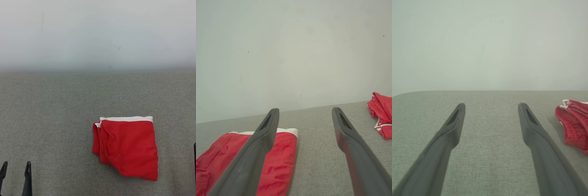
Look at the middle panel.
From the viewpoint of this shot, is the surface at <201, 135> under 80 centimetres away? Yes
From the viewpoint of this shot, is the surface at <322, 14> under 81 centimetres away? Yes
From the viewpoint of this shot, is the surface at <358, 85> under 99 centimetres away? Yes
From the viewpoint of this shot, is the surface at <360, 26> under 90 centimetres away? Yes
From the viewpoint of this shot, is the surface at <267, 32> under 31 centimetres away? No
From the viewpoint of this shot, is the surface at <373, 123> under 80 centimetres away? Yes
